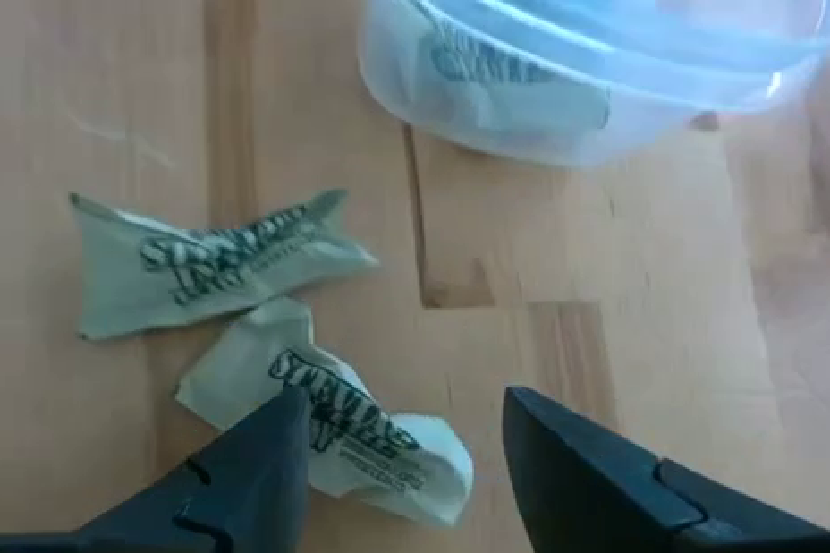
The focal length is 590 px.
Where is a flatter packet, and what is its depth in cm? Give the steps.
Pixel: (390, 462)
Endpoints: (221, 338), (463, 508)
Size in the image = sqrt((463 - 221)**2 + (508 - 338)**2) = 296 px
Real size ~ 5.7 cm
Depth = focal length * real size / size in the image = 590 * 5.7 / 296 = 11.4 cm
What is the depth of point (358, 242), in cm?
12.7
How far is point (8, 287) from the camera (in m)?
0.11
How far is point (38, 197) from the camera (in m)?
0.12
